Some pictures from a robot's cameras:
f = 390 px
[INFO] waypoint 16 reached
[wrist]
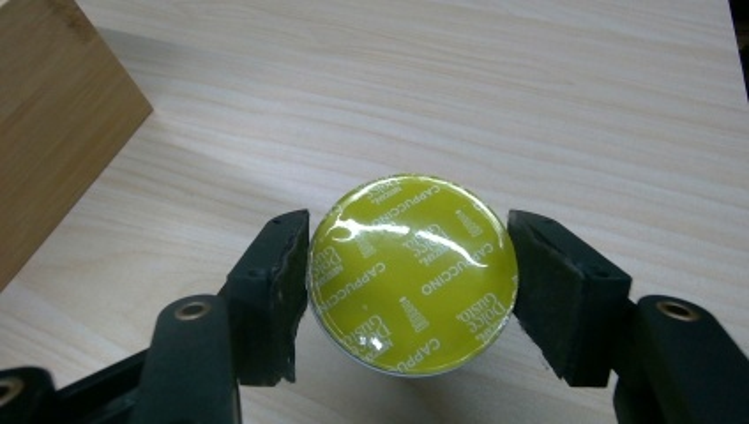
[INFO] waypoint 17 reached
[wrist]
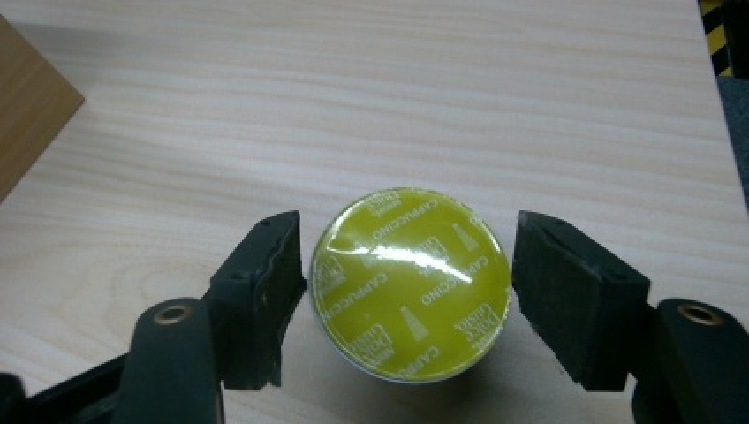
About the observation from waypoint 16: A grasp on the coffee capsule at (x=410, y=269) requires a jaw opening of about 4.6 cm.
